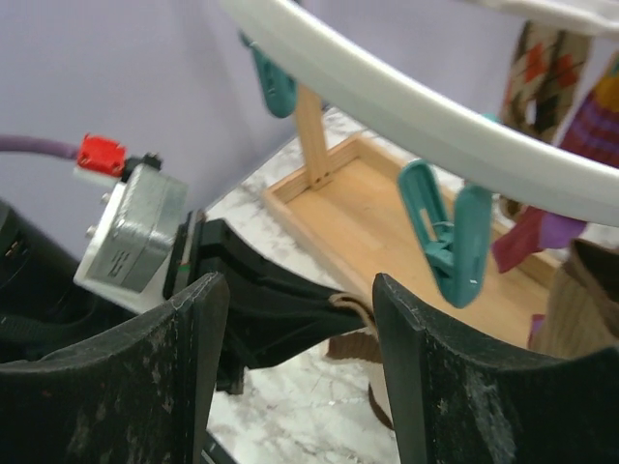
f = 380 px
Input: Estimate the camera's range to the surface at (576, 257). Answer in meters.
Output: 0.206 meters
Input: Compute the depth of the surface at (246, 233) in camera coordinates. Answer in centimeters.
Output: 71.3 centimeters
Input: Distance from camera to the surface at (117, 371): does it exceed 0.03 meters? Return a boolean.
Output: true
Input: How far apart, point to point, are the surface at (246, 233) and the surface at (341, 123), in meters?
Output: 0.359 meters
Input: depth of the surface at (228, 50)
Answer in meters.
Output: 0.689 meters
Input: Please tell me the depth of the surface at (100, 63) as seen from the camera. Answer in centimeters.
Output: 53.8 centimeters
